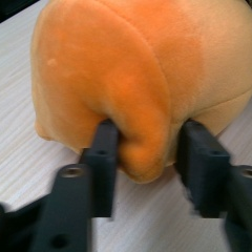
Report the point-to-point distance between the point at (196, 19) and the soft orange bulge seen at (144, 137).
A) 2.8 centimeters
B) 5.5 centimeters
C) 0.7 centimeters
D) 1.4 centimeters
B) 5.5 centimeters
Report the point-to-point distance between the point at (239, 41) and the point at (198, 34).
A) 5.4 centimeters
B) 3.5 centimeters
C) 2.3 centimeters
C) 2.3 centimeters
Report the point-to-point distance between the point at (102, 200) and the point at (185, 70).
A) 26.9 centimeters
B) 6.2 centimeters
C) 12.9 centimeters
B) 6.2 centimeters
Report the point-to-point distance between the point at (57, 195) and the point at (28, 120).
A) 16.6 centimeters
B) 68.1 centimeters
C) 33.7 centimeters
A) 16.6 centimeters
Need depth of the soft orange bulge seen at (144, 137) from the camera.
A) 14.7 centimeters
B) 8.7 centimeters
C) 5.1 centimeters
B) 8.7 centimeters
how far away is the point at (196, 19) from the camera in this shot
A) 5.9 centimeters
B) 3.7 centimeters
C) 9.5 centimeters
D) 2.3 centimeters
C) 9.5 centimeters
